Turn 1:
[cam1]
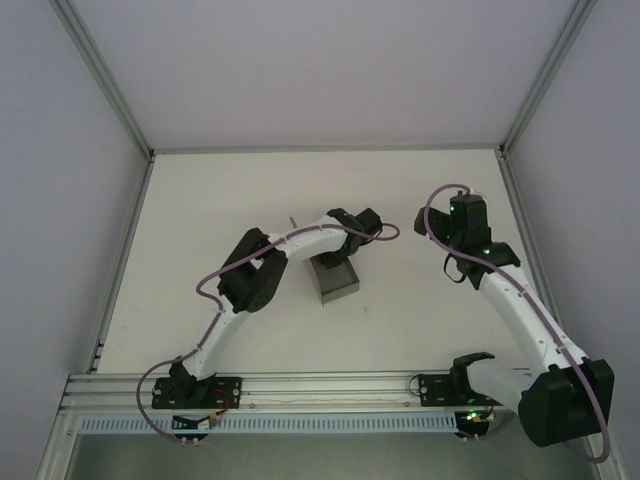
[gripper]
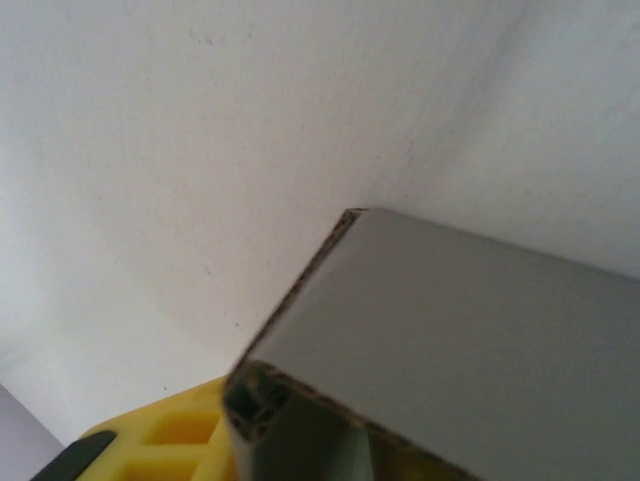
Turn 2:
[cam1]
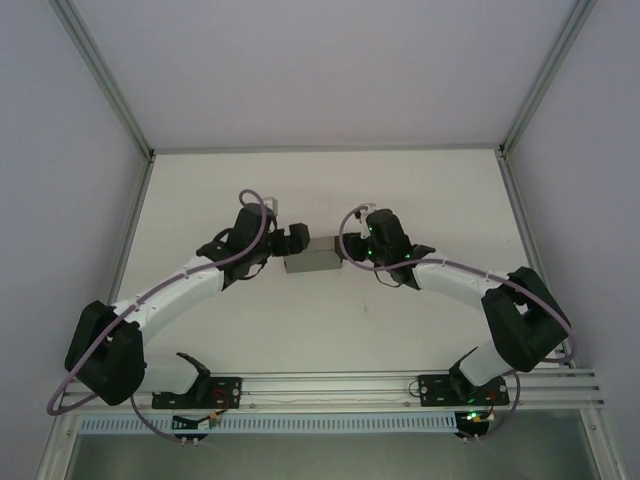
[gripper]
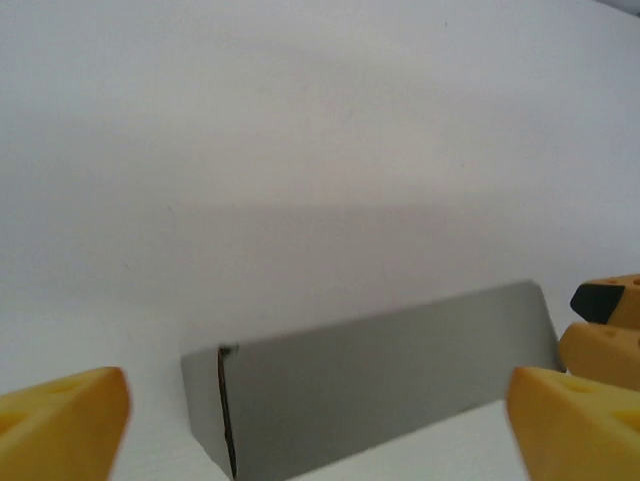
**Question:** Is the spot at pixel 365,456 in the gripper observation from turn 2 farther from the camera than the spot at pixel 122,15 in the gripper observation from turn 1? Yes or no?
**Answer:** yes

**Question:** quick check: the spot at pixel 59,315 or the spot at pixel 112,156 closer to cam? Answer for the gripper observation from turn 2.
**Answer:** spot at pixel 59,315

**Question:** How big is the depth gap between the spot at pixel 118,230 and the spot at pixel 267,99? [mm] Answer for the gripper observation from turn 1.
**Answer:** 57

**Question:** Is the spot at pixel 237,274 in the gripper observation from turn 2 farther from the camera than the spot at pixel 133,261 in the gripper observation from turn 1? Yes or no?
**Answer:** yes

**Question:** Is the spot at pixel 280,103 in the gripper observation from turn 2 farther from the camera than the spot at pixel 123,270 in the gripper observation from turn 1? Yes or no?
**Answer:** yes

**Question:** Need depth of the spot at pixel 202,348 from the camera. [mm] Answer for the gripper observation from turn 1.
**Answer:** 139

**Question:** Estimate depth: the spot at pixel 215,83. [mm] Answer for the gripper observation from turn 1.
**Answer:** 76

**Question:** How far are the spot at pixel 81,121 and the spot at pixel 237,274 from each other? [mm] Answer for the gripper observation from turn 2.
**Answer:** 121

